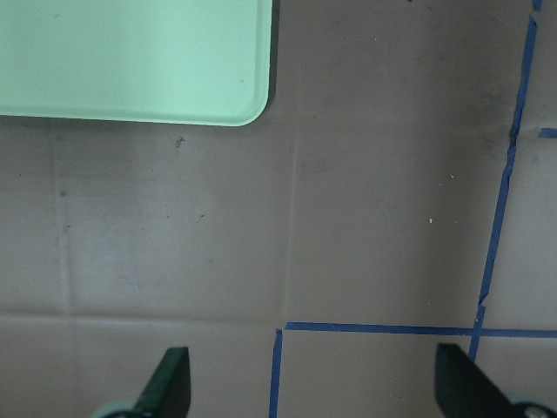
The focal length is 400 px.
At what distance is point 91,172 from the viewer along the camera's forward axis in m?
0.423

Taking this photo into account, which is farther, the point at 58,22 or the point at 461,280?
the point at 461,280

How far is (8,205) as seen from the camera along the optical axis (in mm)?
427

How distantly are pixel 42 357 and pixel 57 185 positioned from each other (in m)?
0.209

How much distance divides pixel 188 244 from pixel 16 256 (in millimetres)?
188

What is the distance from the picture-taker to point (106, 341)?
468 millimetres

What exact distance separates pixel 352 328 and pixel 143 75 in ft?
1.180

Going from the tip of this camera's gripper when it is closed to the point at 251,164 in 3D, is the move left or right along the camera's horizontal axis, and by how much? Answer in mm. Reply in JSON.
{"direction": "left", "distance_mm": 42}

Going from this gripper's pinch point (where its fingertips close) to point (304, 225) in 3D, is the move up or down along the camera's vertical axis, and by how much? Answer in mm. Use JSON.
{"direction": "up", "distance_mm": 42}

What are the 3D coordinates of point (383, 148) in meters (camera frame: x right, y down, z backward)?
(0.110, -0.066, -0.428)

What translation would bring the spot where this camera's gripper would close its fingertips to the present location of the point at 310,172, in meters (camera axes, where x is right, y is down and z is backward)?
(0.020, -0.098, -0.271)

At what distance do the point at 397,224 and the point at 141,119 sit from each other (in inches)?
11.58

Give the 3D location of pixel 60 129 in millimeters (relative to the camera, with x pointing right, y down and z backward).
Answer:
(-223, -83, -411)

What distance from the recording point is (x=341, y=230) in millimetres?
447

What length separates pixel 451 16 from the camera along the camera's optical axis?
400 mm

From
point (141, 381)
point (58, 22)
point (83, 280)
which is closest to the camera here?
point (58, 22)

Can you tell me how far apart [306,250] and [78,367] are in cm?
30.3

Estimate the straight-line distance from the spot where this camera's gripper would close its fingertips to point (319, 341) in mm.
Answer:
334

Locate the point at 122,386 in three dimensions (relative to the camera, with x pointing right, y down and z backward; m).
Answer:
(-0.188, 0.210, -0.482)

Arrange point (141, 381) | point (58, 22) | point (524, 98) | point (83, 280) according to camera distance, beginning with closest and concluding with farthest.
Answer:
1. point (58, 22)
2. point (524, 98)
3. point (83, 280)
4. point (141, 381)

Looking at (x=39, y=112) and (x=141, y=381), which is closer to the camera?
(x=39, y=112)

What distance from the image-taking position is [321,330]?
0.475 meters

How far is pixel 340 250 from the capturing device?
0.453 meters

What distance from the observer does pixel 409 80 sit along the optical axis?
41.3cm

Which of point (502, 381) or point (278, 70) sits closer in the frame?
point (278, 70)

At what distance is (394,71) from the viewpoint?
16.16 inches

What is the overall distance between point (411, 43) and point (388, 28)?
0.027 m
